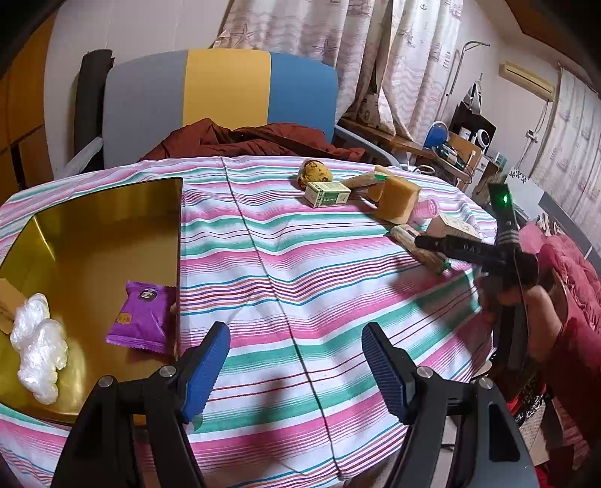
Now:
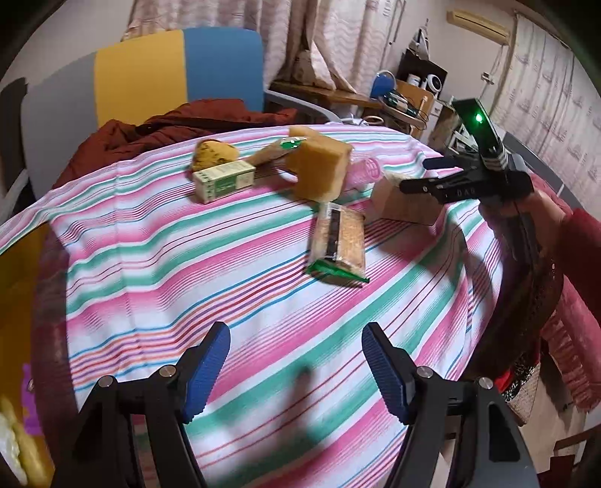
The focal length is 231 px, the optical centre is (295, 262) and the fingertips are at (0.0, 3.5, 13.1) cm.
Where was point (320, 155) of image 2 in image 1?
[400, 189]
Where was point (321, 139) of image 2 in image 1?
[398, 178]
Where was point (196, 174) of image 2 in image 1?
[310, 184]
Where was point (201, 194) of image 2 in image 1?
[312, 199]
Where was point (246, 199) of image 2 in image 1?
[342, 212]
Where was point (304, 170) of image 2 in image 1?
[385, 198]
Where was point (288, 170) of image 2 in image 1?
[369, 199]
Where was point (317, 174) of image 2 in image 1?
[396, 202]
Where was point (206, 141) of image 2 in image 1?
[313, 161]
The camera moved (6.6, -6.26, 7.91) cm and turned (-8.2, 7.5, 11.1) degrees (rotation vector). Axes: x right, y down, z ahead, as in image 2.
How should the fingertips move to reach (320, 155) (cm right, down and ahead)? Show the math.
Match in image 1: (400, 189)
Lens distortion: too large to triangulate
Depth ≈ 23.7 cm
Right of the camera ≈ 2.9 cm
Down from the camera ≈ -11.8 cm
Offset = (right, down, depth) − fingertips = (2.9, -11.8, 23.7) − (0.0, 3.5, 13.1) = (2.9, -15.3, 10.6) cm
If I closed now, would that point be between the fingertips? no
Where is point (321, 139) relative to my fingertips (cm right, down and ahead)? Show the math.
Match in image 1: (398, 178)
Lens distortion: too large to triangulate
Depth ≈ 25.2 cm
Right of the camera ≈ 3.2 cm
Down from the camera ≈ -15.0 cm
Offset = (right, down, depth) − fingertips = (3.2, -15.0, 25.2) − (0.0, 3.5, 13.1) = (3.2, -18.5, 12.1) cm
If I closed now, would that point be between the fingertips? no
